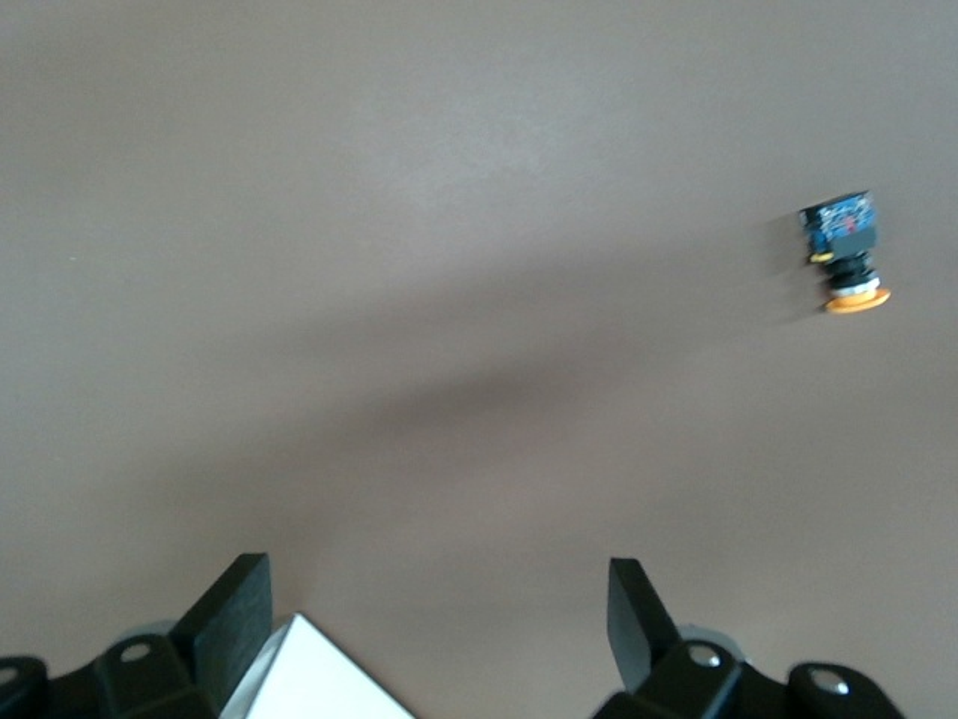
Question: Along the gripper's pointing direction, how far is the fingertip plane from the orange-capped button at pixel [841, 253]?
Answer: Looking down the gripper's axis, the fingertips are behind the orange-capped button at pixel [841, 253] by 24.8 cm.

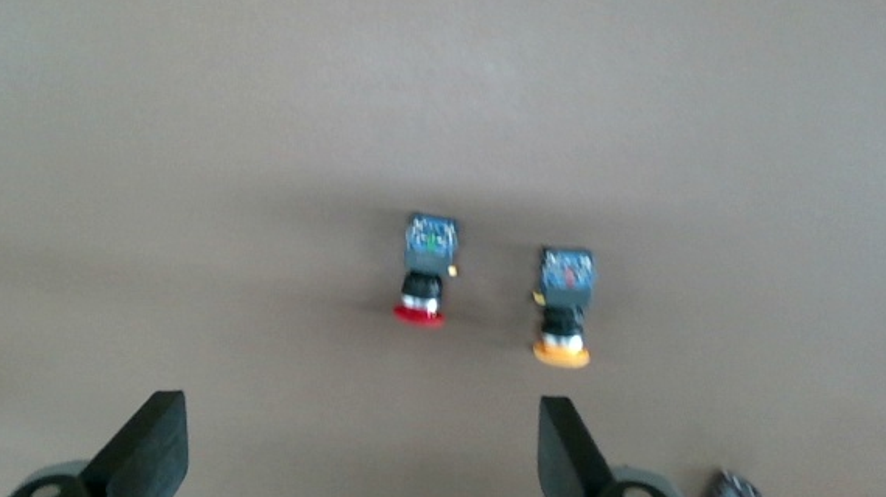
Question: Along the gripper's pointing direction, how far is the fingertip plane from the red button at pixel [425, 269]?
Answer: Looking down the gripper's axis, the fingertips are behind the red button at pixel [425, 269] by 25.8 cm.

